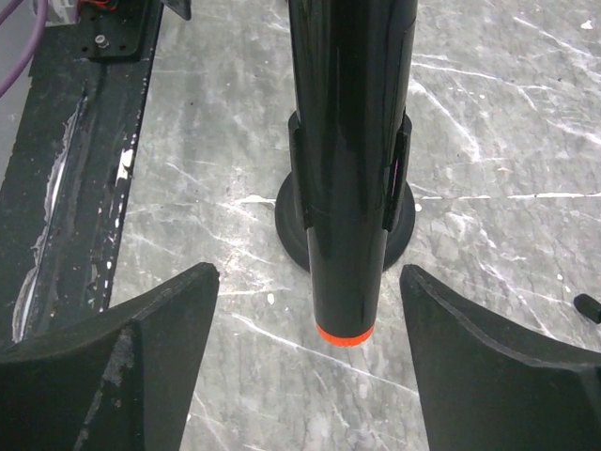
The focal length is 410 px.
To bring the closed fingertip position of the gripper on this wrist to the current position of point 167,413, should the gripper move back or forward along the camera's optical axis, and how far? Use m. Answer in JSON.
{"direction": "back", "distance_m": 0.041}

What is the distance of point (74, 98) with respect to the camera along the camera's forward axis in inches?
16.20

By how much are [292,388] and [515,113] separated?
30.4 cm

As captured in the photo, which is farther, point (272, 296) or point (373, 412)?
point (272, 296)

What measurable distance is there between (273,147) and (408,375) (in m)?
0.222

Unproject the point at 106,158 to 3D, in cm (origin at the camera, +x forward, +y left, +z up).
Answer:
(38.7, 18.0, 6.3)

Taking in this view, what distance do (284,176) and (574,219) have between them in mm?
245

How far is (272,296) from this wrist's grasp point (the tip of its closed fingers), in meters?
0.184

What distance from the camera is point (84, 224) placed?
366mm

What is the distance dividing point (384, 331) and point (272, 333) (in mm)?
86

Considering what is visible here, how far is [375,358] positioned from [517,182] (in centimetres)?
19.0

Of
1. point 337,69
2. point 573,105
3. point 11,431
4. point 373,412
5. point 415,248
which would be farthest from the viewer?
point 573,105

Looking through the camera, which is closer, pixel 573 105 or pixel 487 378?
pixel 487 378

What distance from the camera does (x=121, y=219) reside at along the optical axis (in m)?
0.366

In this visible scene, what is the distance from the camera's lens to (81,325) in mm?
90

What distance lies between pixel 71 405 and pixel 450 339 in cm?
7.6

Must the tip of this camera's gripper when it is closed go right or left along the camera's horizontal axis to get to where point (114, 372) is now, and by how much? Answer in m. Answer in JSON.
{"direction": "left", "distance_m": 0.039}

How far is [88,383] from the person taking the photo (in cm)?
7.3

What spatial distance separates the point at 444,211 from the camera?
0.335 m

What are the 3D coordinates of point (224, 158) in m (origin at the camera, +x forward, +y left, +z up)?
(0.374, 0.068, 0.061)

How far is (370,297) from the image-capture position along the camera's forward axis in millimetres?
188

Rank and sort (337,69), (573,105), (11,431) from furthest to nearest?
1. (573,105)
2. (337,69)
3. (11,431)

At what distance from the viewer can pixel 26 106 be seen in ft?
1.354

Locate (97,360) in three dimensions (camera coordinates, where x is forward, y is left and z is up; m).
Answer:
(0.075, 0.037, -0.024)

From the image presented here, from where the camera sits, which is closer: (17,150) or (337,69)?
(337,69)

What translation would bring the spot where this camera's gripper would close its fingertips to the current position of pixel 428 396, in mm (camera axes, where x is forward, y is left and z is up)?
(-36, -34, -30)

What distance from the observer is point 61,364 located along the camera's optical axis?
0.066 meters
